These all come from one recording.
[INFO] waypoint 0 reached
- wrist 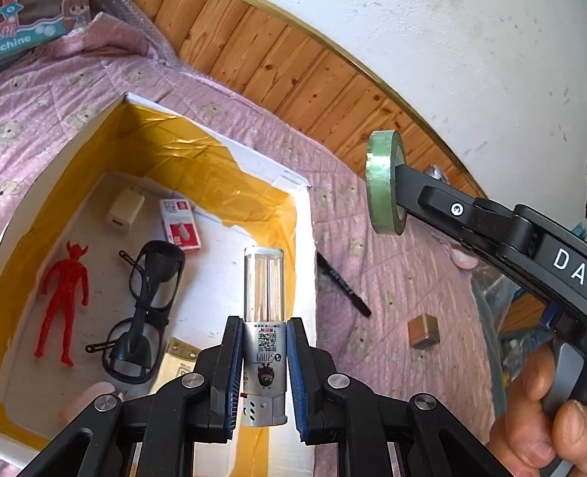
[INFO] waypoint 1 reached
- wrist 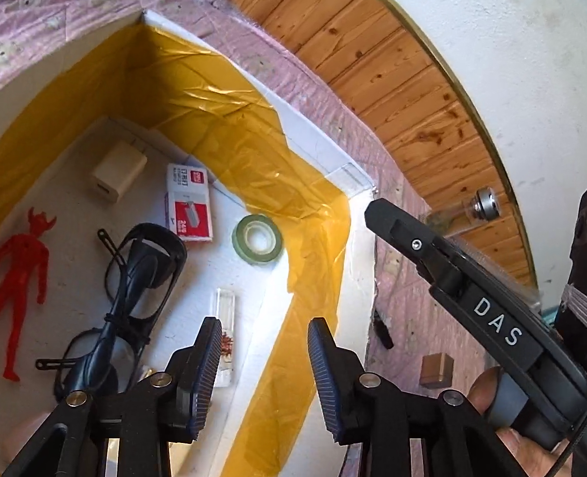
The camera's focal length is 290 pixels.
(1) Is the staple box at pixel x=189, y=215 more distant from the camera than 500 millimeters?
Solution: Nope.
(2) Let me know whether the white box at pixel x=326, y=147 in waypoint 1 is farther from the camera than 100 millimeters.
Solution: Yep.
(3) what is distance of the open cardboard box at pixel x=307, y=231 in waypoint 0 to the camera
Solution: 272 millimeters.
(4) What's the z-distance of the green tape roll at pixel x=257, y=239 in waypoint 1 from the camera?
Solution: 278 millimeters.
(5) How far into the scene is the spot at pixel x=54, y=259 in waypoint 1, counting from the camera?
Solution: 150 millimeters.
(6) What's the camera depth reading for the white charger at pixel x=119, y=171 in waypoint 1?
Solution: 187 millimeters.
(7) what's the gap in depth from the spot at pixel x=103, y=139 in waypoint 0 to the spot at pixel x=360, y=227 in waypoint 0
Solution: 356 millimeters.
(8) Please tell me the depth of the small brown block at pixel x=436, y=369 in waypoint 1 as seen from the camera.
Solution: 400 millimeters.
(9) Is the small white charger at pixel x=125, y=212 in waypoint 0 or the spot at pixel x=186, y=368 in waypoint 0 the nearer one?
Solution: The spot at pixel x=186, y=368 in waypoint 0.
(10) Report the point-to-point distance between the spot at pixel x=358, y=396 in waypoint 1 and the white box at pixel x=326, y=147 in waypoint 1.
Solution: 173 millimeters.
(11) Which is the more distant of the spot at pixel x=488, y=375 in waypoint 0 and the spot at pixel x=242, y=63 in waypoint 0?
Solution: The spot at pixel x=488, y=375 in waypoint 0.
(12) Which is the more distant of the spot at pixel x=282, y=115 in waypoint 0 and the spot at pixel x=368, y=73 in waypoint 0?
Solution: The spot at pixel x=282, y=115 in waypoint 0.
